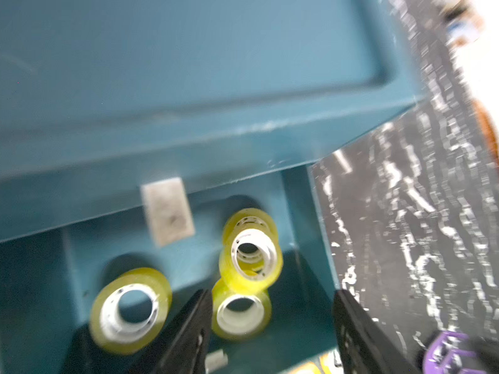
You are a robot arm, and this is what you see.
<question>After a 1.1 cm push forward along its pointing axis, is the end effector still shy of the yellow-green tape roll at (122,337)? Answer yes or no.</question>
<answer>Yes</answer>
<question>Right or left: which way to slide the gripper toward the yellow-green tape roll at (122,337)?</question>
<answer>Left, judging by the image.</answer>
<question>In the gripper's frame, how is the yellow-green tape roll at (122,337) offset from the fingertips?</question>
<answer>It's 10.6 cm to the left, 6.8 cm down and 2.3 cm forward in the gripper's frame.</answer>
